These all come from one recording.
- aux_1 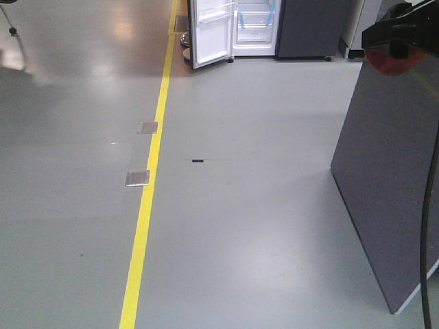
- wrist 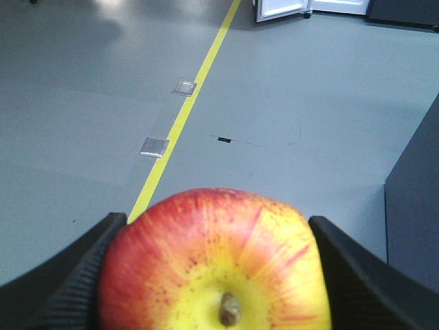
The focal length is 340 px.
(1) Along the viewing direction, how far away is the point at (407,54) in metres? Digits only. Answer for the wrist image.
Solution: 2.00
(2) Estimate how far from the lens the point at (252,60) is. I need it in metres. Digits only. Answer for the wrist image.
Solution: 2.03
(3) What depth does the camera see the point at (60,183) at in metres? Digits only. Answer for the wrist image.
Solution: 1.51
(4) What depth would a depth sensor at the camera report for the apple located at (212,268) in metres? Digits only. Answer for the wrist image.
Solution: 0.10
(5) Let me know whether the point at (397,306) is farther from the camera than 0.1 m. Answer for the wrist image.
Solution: No.
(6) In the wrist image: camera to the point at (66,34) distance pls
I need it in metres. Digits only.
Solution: 2.30
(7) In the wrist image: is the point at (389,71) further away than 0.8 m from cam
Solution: Yes.
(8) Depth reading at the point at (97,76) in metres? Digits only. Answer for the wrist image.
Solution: 2.00
